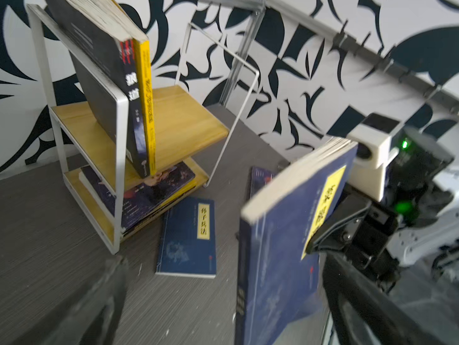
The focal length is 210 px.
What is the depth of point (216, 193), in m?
0.646
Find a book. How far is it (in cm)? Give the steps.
Pixel: (188, 246)
Endpoints: (185, 276), (191, 197)
Span in the image = √((191 − 185)² + (276 − 197)²) = 79 px
Physical span ≈ 18.5 cm
Depth = focal length × physical span ÷ span in the image = 210 × 18.5 ÷ 79 = 49.2 cm
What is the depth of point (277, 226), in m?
0.127
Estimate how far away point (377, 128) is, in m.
0.195
